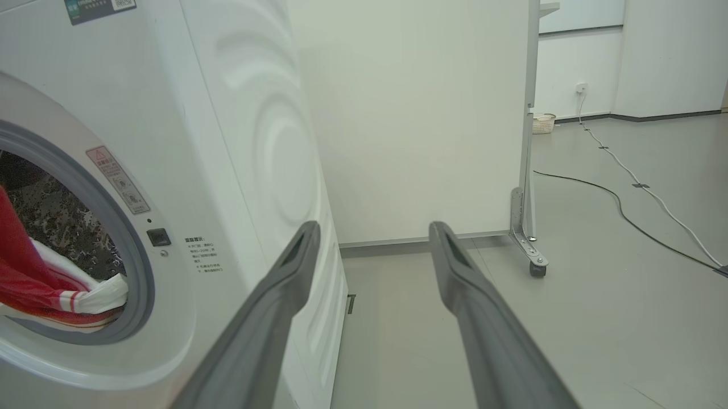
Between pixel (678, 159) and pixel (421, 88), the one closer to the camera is pixel (421, 88).
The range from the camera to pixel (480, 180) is 91.3 centimetres.
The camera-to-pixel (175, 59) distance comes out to 24.1 centimetres.
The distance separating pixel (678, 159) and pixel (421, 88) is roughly 182.9 centimetres.
